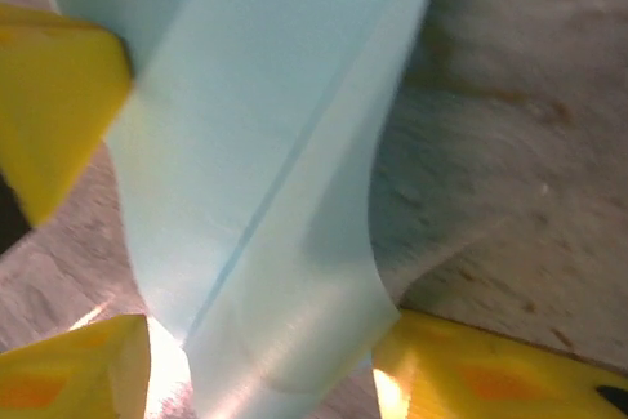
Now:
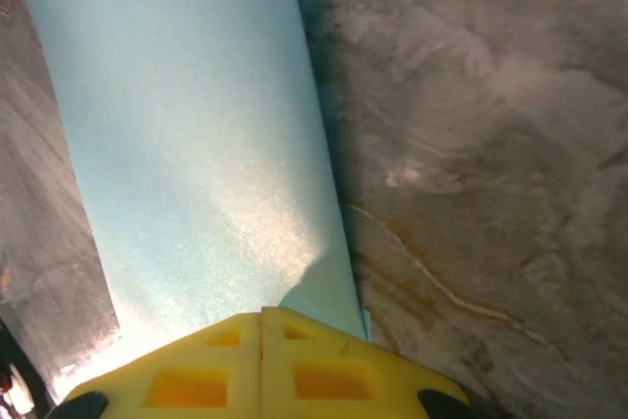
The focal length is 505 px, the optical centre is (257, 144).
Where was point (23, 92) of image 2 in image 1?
out of view
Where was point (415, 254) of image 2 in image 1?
moved
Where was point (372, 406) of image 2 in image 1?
on the gripper
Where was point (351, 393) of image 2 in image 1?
on the gripper
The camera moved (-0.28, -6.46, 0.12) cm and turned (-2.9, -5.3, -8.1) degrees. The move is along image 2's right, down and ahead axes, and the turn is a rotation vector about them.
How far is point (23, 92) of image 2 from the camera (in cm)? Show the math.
Same point in image 1: out of view, so can't triangulate
Estimated depth ≈ 16.6 cm
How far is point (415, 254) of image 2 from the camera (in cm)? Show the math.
Same point in image 1: it moved, so can't triangulate
Estimated depth ≈ 6.4 cm
